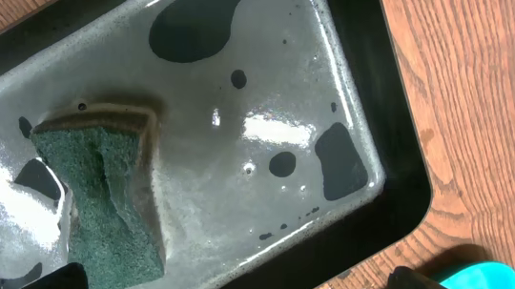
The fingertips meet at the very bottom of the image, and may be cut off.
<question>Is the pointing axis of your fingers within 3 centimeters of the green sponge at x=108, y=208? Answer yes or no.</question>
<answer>No.</answer>
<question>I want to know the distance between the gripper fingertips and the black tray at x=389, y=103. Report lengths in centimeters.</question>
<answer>Distance is 12.6 centimeters.</answer>
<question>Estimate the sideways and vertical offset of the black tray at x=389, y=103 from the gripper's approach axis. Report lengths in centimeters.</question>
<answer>Shift 8.1 centimeters to the right and 3.2 centimeters up.</answer>
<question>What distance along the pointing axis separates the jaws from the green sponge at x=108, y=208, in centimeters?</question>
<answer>It's 5.2 centimeters.</answer>
